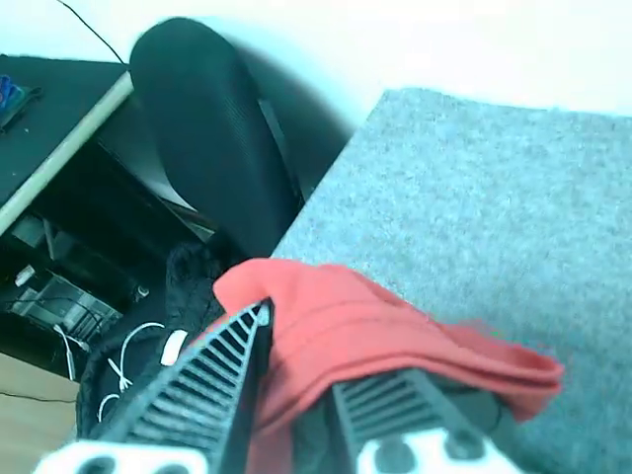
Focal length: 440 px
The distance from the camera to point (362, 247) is 45.1 cm.
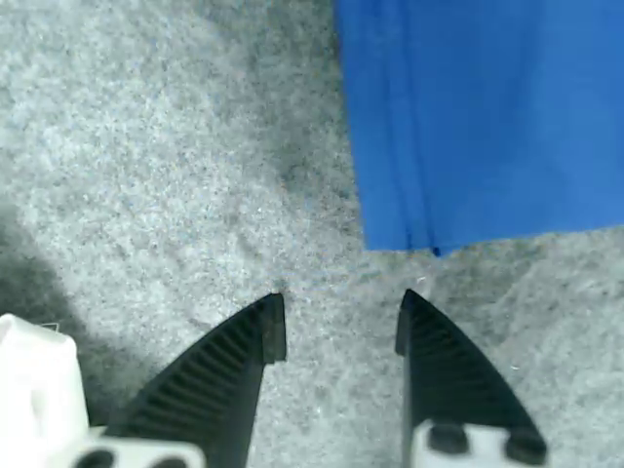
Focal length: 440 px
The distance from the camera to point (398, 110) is 12.7 cm.
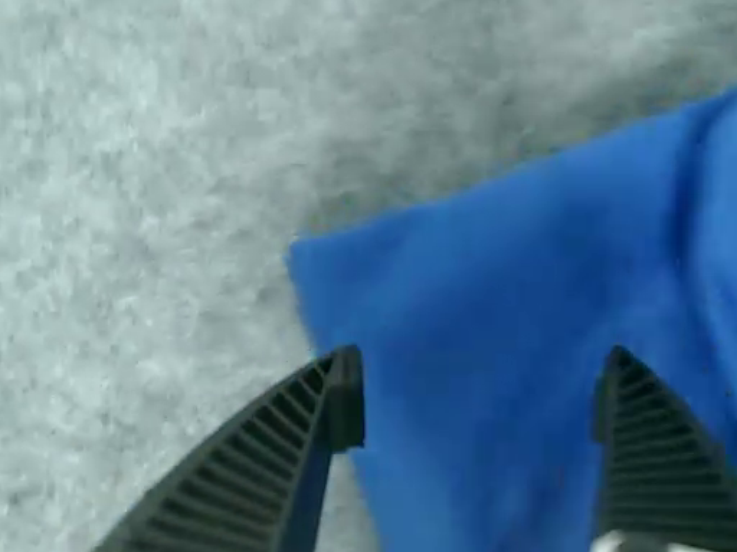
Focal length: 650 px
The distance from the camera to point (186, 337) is 16.8 cm.
